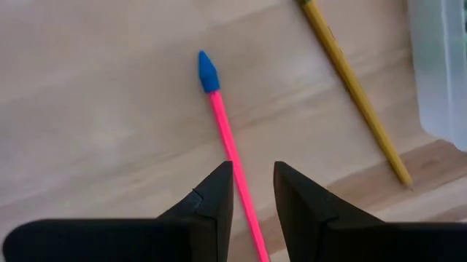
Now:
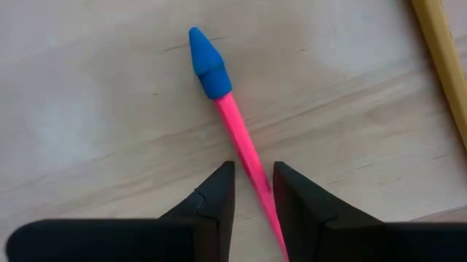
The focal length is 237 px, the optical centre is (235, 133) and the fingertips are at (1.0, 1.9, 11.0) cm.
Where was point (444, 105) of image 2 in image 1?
[349, 96]
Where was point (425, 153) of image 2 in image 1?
[344, 127]
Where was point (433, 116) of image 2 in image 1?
[344, 103]
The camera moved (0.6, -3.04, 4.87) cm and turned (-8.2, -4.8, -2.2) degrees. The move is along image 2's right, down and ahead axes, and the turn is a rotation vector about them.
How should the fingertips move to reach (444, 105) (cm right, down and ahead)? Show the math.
Match in image 1: (349, 96)
Lens distortion: small
Without the rotation = (349, 96) rotated by (8.2, 4.8, 2.2) degrees = (381, 63)
Shift in x = 381 - 444 = -63 px
Pixels from centre = 381 - 235 = 146 px
Depth = (focal length * move right - pixels from centre * move ahead) / shift = (237 * 0.6 - 146 * 4.87) / (-63) = (142.2 - 711.02) / (-63) = -568.82 / (-63) = 9.0 cm
Right of the camera = (x - centre x) * depth / focal length = (444 - 235) * 9.0 / 237 = 7.9 cm
Down from the camera = (y - centre y) * depth / focal length = (105 - 133) * 9.0 / 237 = -1.1 cm
From the fingertips = (right, down, depth) - fingertips = (7.9, -1.1, 9.0) - (1.0, 1.9, 11.0) = (6.9, -3.0, -2.0) cm
Would the fingertips close on that exact spot? no
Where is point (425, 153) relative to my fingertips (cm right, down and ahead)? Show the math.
Match in image 1: (344, 127)
Lens distortion: small
Without the rotation = (344, 127) rotated by (8.2, 4.8, 2.2) degrees = (372, 97)
Shift in y = 97 - 153 = -56 px
Pixels from centre = 97 - 133 = -36 px
Depth = (focal length * move down - pixels from centre * move ahead) / shift = (237 * (-3.04) - (-36) * 4.87) / (-56) = (-720.48 - (-175.32)) / (-56) = -545.16 / (-56) = 9.7 cm
Right of the camera = (x - centre x) * depth / focal length = (425 - 235) * 9.7 / 237 = 7.8 cm
Down from the camera = (y - centre y) * depth / focal length = (153 - 133) * 9.7 / 237 = 0.8 cm
From the fingertips = (right, down, depth) - fingertips = (7.8, 0.8, 9.7) - (1.0, 1.9, 11.0) = (6.8, -1.1, -1.3) cm
Would the fingertips close on that exact spot? no
